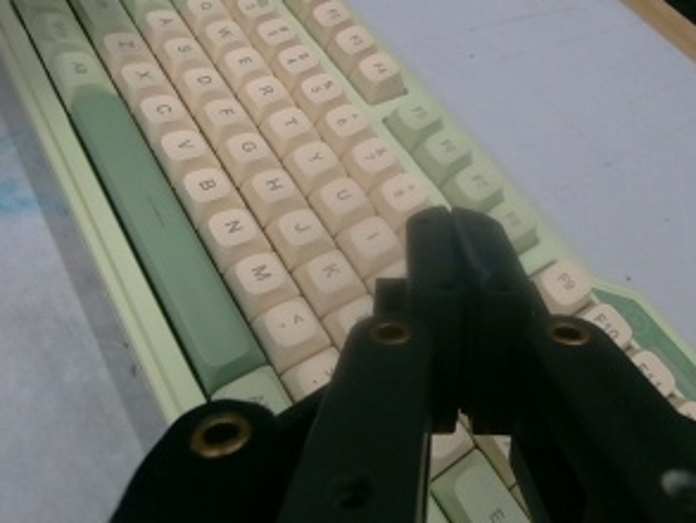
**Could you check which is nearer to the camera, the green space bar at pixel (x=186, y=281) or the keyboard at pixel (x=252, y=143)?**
It looks like the green space bar is nearer.

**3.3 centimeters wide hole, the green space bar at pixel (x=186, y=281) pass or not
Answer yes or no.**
Yes.

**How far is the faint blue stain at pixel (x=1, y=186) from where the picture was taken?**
It's roughly 18.3 centimeters from the lens.

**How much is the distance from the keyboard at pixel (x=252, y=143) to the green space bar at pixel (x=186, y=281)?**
My estimate is 5.7 centimeters.

